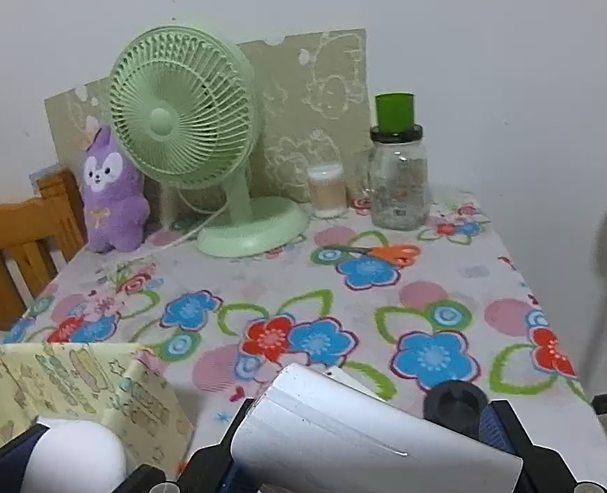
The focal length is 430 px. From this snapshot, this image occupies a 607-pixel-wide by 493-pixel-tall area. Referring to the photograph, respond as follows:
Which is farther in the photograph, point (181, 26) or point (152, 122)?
point (152, 122)

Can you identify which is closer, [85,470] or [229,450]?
[229,450]

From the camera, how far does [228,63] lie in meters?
0.45

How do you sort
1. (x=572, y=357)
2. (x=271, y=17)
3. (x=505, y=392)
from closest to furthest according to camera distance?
(x=505, y=392), (x=271, y=17), (x=572, y=357)

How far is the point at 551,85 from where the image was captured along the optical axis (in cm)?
60.7

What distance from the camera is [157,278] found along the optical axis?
0.59 meters

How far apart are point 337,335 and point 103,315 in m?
0.33

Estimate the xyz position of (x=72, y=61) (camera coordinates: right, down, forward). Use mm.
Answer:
(-436, -347, 663)

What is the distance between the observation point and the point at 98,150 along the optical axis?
68.5cm

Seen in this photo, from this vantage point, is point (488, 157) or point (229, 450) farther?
point (488, 157)

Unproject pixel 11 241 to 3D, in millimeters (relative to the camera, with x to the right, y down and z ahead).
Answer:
(-659, -34, 804)

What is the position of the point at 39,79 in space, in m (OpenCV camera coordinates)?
(-0.524, -0.333, 0.680)

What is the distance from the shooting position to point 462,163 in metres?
0.69

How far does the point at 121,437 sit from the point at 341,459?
218 millimetres

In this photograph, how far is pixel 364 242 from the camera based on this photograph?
0.58m

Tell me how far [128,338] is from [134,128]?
25.6cm

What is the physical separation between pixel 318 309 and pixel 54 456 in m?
0.36

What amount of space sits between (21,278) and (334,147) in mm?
796

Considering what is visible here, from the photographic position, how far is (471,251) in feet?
1.73

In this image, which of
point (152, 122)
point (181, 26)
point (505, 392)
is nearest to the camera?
point (505, 392)

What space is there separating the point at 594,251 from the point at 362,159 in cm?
51.4

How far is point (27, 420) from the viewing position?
340 mm

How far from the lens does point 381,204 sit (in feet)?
1.94
